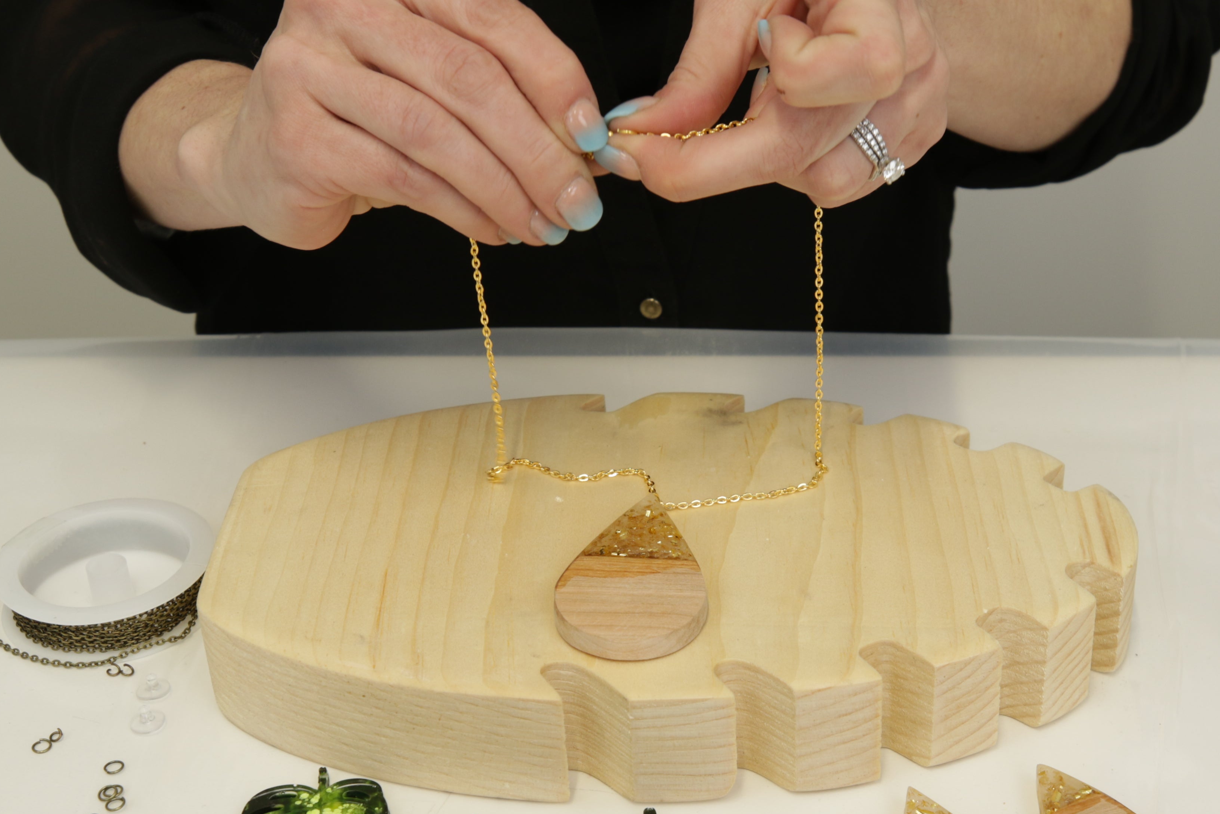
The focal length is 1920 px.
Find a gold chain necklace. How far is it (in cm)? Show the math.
Position in the image: (645, 540)
Endpoints: (616, 658), (706, 127)
Span in the image = √((706 - 616)² + (658 - 127)²) = 539 px
True span ≈ 17.6 cm
Depth = focal length · true span / span in the image = 1920 · 17.6 / 539 = 62.7 cm
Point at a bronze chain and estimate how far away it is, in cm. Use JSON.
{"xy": [59, 640], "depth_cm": 67.8}
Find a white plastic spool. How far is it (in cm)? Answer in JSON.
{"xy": [102, 561], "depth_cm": 70.7}
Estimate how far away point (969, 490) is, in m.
0.689
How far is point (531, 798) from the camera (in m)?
0.628
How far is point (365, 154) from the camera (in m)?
0.624
